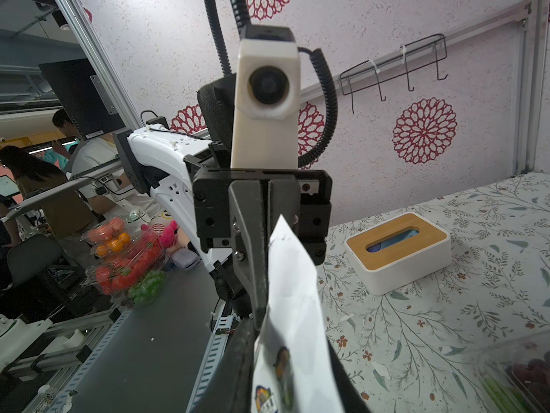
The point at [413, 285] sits 17.6 inches from the camera.
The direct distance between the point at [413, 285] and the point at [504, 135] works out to 21.1 inches.
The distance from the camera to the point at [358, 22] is 21.8 inches.
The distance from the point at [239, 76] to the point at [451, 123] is 28.3 inches.
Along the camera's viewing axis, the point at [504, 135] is 24.9 inches out.
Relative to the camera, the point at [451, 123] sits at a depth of 24.8 inches.
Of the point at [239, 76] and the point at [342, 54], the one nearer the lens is the point at [239, 76].
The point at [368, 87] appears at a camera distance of 23.3 inches.
